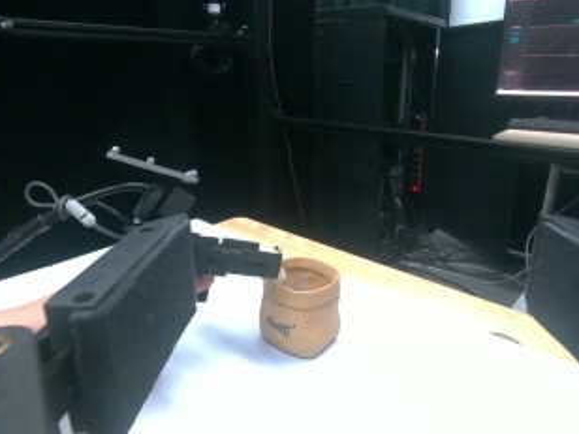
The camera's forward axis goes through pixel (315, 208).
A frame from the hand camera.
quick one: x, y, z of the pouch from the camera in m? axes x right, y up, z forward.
-0.015, -0.095, 0.384
